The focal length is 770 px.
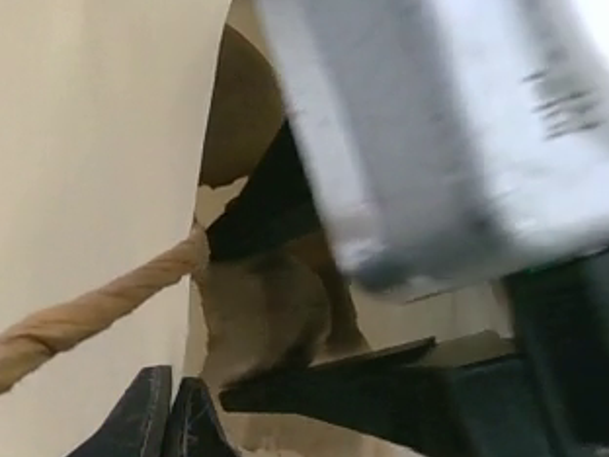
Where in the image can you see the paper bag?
[49,196]

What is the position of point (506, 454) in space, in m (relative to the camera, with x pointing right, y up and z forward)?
(0.031, -0.035, 0.122)

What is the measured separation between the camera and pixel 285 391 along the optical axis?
7.53 inches

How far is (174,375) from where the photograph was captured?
0.437ft

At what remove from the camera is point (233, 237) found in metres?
0.201

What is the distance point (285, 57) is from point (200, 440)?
52mm

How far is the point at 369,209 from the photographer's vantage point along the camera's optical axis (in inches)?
3.00

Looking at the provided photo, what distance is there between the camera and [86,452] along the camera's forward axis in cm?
9.6

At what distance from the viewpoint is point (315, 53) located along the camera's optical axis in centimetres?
8.0

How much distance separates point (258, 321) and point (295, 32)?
0.145 meters

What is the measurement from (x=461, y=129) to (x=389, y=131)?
10mm

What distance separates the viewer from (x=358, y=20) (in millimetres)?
73

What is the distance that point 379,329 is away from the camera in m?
0.241

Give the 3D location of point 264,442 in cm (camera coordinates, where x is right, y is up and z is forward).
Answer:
(-1.3, -7.2, 25.5)
